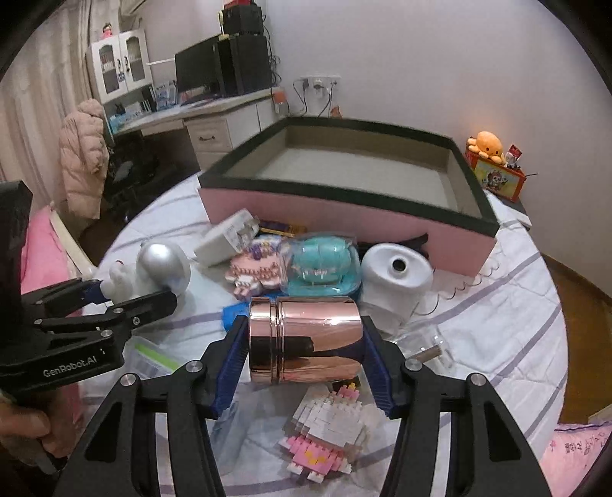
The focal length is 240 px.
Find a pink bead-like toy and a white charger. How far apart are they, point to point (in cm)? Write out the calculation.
Pink bead-like toy: at (260, 268), depth ≈ 16.6 cm
White charger: at (226, 237), depth ≈ 17.6 cm
Gap in the image plane ≈ 3.8 cm
Depth gap = 17.6 - 16.6 = 1.0 cm
Total distance = √(gap in the image plane² + depth gap²) = √(3.8² + 1.0²) = 3.9 cm
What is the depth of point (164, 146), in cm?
192.1
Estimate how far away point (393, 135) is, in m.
0.310
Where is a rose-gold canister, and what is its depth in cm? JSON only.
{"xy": [306, 344], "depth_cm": 9.8}
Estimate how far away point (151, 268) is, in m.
0.131
